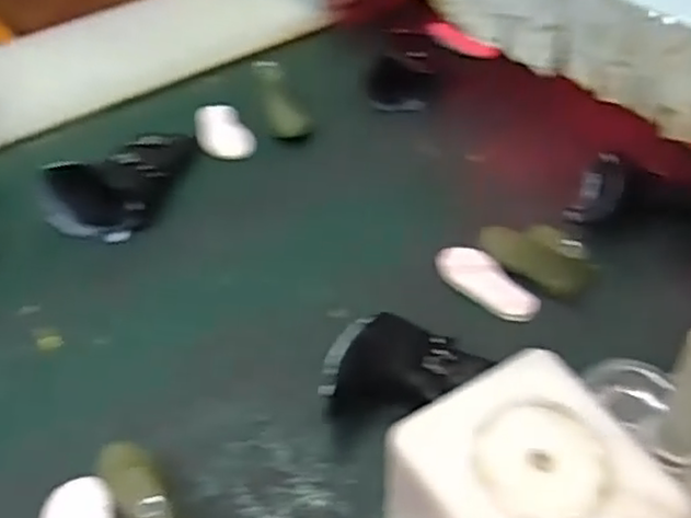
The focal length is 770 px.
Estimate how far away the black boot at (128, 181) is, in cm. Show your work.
Endpoints: (41, 196), (197, 148)
Physical size ≈ 21.6 cm
Apparent size = √((197 - 41)² + (196 - 148)²) = 163 px
Depth = focal length · physical size / apparent size = 770 · 21.6 / 163 = 102.0 cm
